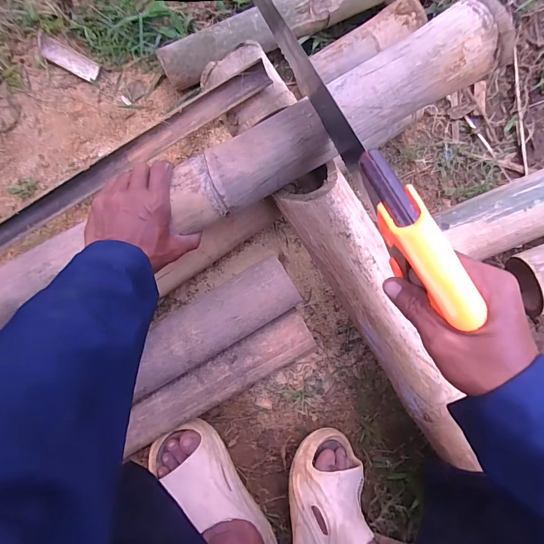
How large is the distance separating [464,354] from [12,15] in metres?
0.783

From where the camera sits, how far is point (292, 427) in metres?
0.559

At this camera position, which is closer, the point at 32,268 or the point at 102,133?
the point at 32,268

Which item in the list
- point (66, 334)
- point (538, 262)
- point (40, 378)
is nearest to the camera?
point (40, 378)

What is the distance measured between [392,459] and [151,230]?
0.485 metres

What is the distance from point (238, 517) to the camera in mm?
490

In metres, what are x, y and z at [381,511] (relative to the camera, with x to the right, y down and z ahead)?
(0.167, 0.365, 0.537)

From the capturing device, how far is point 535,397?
0.724ft

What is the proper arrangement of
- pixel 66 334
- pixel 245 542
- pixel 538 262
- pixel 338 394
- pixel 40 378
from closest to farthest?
1. pixel 40 378
2. pixel 66 334
3. pixel 538 262
4. pixel 245 542
5. pixel 338 394

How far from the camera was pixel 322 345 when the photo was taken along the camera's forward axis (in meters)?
0.549

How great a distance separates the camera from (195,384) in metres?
0.477

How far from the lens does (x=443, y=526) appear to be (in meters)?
0.428

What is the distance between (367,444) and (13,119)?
30.02 inches

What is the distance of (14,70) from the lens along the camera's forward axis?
561 mm

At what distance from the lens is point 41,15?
1.806ft

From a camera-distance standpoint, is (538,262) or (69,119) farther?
(69,119)

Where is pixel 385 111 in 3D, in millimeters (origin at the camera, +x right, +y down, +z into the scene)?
(121, -171, 374)

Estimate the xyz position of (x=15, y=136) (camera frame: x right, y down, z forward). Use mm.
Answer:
(-411, -218, 565)

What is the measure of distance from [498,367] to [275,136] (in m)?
0.290

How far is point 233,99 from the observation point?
403 millimetres

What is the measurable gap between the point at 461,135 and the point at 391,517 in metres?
0.617

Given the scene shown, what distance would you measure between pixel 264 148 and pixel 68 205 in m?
0.243

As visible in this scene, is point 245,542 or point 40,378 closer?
point 40,378
